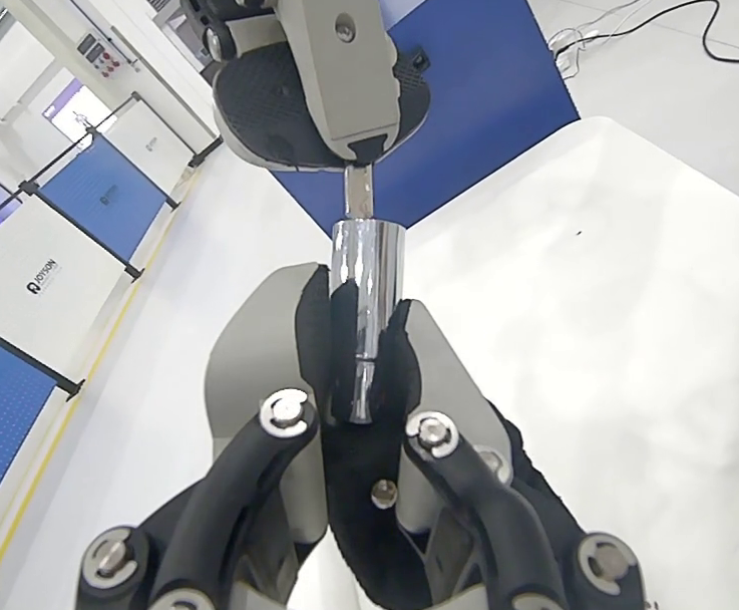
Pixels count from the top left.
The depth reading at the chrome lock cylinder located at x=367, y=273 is 11.7 centimeters.
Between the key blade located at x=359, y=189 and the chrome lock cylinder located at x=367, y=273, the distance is 2.8 centimeters.
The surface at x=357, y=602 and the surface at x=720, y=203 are 43.5 centimeters apart.
